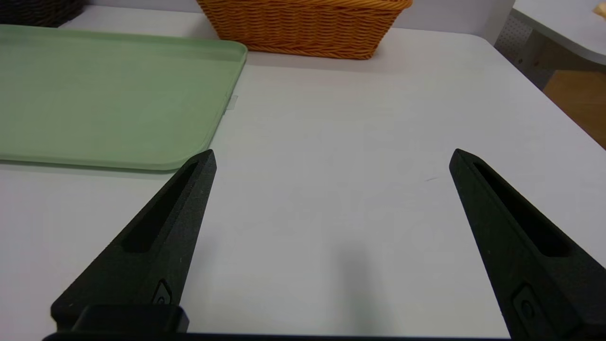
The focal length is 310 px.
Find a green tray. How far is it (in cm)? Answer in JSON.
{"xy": [114, 98], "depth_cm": 33.3}
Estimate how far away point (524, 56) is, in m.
0.85
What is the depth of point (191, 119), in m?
0.31
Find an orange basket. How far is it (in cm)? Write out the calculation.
Position in the image: (335, 29)
Edges: (215, 29), (387, 29)
Span in pixels = 387 - 215 = 172 px
True span ≈ 23.8 cm
Depth = focal length · true span / span in pixels = 310 · 23.8 / 172 = 42.9 cm
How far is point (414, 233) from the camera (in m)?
0.23
